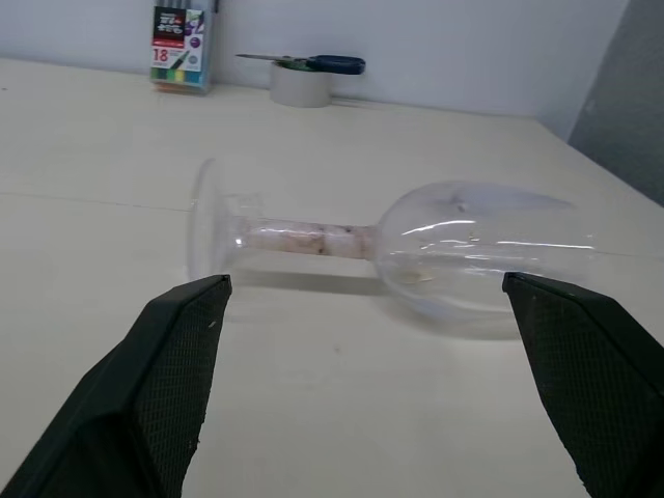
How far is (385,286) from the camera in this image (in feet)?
0.713

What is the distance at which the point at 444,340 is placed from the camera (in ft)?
0.648

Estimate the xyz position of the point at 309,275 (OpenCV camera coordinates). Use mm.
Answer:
(-9, 13, 220)

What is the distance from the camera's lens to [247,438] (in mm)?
137

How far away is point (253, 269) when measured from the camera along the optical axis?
0.220m

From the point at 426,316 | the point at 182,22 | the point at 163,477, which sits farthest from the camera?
the point at 182,22

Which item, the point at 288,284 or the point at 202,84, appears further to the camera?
the point at 202,84

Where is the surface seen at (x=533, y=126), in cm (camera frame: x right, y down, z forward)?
(32.2, -19.6, 62.9)

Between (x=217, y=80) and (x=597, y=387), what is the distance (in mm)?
658

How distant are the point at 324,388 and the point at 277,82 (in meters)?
0.497

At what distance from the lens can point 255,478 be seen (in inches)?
4.87

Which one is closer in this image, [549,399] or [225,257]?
[549,399]

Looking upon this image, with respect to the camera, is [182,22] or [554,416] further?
[182,22]

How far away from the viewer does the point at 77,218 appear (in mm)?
253

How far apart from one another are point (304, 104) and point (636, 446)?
0.555 meters

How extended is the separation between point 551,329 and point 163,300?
7.7 centimetres

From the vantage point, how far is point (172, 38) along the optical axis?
532mm

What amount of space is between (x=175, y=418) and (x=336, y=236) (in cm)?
16.6

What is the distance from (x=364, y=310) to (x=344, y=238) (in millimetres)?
44

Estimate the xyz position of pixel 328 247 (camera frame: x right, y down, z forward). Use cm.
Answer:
(0.1, -0.3, 22.7)

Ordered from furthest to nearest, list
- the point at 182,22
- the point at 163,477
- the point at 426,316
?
the point at 182,22
the point at 426,316
the point at 163,477

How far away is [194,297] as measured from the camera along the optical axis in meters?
0.081

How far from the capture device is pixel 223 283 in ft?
0.315
